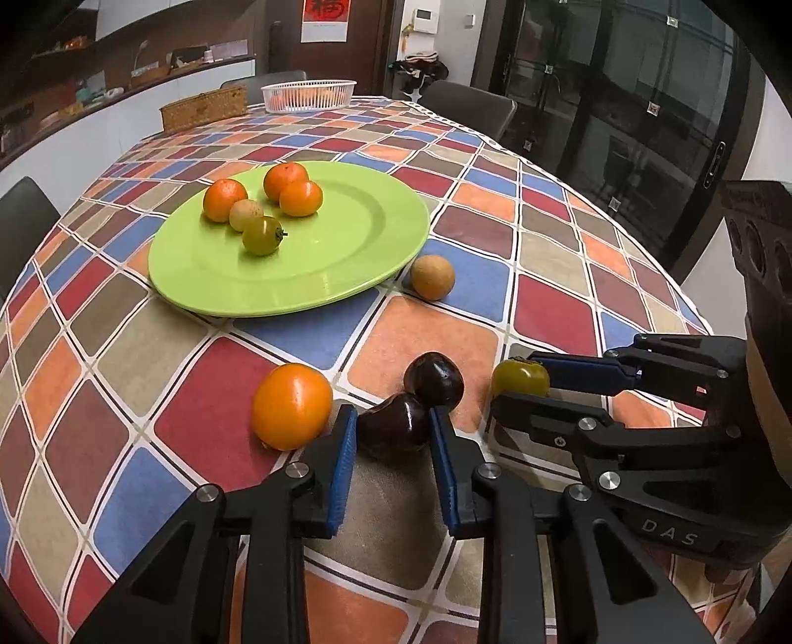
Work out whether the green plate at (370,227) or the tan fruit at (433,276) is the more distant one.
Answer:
The green plate.
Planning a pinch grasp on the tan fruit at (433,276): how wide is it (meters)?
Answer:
0.025 m.
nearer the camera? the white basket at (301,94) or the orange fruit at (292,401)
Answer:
The orange fruit.
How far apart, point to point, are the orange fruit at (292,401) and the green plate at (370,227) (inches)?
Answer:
6.1 in.
